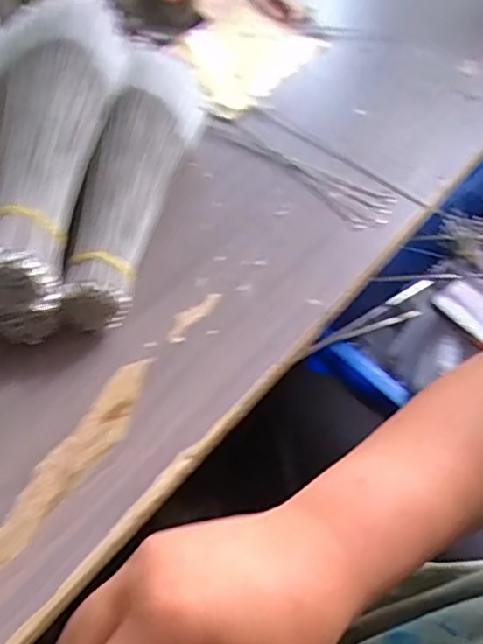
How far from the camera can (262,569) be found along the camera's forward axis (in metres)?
0.22

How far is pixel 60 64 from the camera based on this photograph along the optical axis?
1.317ft

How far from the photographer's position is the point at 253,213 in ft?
1.60

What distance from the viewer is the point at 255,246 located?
458 millimetres

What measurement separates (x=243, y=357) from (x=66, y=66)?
0.771 ft

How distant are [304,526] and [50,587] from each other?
0.15 m

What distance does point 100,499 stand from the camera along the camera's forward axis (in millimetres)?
328

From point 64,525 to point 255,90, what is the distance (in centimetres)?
45.0

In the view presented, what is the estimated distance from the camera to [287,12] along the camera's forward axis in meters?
0.67

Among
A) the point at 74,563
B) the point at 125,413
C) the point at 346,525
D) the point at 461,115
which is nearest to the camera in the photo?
the point at 346,525

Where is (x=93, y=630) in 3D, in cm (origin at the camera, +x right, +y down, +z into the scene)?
(-5.5, 11.5, 21.2)

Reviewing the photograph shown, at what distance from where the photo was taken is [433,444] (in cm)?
27.8

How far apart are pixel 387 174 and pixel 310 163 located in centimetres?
6.8

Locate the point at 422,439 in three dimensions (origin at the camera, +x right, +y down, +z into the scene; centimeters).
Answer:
(8.7, 5.7, 28.1)

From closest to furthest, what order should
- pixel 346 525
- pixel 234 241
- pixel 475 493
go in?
1. pixel 346 525
2. pixel 475 493
3. pixel 234 241

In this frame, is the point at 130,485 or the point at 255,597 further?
the point at 130,485

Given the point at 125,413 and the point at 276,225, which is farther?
the point at 276,225

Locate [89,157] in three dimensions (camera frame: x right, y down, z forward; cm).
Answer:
(-10.7, -11.6, 41.3)

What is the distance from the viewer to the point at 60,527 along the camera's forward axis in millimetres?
315

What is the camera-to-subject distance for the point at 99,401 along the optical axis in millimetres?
367

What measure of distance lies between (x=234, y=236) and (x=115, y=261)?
113mm

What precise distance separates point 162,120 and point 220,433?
0.850 feet
